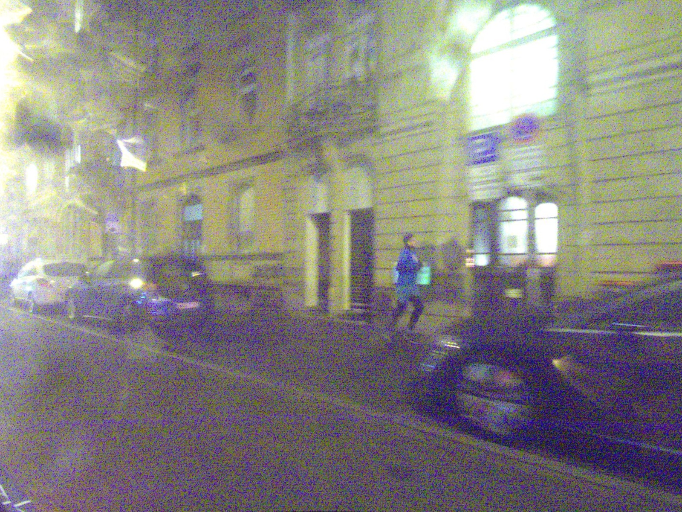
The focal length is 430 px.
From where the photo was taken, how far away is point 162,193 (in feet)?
49.5

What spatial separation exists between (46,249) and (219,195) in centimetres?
1756

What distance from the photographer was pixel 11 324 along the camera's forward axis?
9.70 metres

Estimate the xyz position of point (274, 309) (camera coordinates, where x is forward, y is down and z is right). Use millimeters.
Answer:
(10997, 1341, -1739)

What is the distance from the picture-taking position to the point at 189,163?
14.0 meters

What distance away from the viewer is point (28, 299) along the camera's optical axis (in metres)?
11.5

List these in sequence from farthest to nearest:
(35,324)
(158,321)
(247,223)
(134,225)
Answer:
(134,225), (247,223), (35,324), (158,321)

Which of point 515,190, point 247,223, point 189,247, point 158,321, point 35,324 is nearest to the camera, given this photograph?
point 515,190

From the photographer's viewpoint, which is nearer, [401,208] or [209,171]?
[401,208]

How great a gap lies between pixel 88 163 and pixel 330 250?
451 inches

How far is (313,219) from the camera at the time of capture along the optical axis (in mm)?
10947

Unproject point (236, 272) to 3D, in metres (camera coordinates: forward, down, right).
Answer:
(12.23, 0.47, -3.03)

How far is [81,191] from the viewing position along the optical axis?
16797 millimetres

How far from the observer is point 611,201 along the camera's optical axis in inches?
252

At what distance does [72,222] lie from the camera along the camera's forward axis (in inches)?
811

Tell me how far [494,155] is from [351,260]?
5.01 m

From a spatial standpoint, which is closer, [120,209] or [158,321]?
[158,321]

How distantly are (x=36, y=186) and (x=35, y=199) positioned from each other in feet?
4.17

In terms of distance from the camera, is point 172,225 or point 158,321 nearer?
point 158,321

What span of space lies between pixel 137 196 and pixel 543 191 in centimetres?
1518

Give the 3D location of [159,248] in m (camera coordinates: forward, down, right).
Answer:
(15.12, -0.24, -6.58)

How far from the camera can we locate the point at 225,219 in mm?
12610

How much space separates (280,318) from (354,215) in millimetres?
3052
